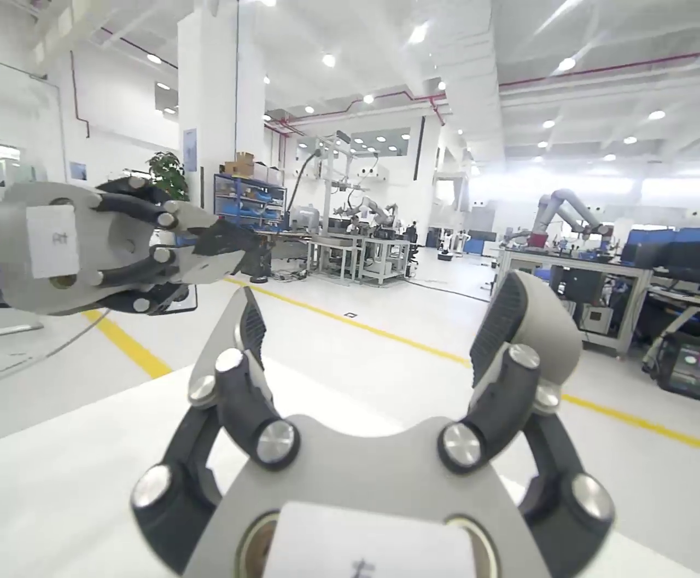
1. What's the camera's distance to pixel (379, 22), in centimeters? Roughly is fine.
389
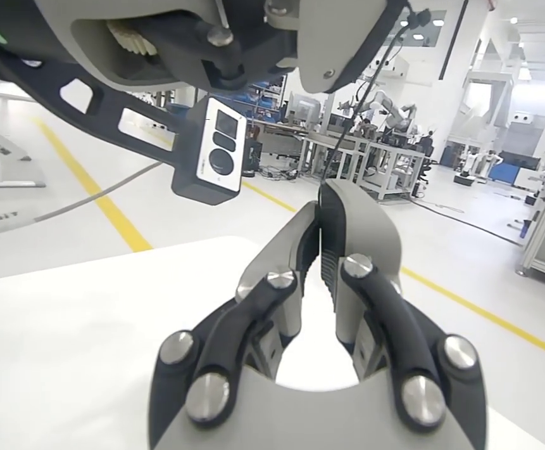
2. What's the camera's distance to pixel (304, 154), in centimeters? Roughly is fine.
420
